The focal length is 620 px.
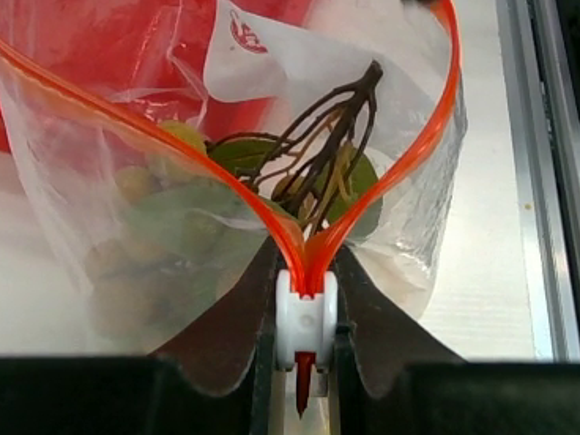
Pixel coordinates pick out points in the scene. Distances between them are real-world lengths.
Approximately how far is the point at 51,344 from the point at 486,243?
272mm

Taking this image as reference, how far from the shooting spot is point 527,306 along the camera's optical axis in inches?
14.70

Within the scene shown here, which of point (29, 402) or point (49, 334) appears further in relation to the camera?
point (49, 334)

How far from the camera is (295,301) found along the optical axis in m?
0.110

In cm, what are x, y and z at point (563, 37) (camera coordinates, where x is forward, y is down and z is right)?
(48.5, -14.8, 22.5)

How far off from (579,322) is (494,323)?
57 millimetres

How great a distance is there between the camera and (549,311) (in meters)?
0.375

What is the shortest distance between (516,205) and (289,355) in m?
0.337

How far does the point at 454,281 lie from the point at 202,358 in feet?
1.058

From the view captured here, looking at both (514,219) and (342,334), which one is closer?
(342,334)

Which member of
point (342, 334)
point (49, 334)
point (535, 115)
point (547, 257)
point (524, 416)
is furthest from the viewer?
point (535, 115)

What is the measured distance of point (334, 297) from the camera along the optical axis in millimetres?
108

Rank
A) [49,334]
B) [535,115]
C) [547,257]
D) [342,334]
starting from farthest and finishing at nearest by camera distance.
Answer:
[535,115]
[547,257]
[49,334]
[342,334]

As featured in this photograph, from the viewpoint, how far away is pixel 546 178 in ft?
1.392

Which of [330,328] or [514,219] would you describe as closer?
[330,328]

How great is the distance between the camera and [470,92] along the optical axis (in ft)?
1.500

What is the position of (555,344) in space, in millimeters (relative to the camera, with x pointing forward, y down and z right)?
(363, 75, 158)

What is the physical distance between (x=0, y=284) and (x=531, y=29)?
44.6cm

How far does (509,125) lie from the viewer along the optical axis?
0.442 meters

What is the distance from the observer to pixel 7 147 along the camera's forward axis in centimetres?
42.0

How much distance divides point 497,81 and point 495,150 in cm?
6.7

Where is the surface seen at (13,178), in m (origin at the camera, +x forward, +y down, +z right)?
(0.419, -0.026, -0.185)

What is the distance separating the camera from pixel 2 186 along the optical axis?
41.6 centimetres
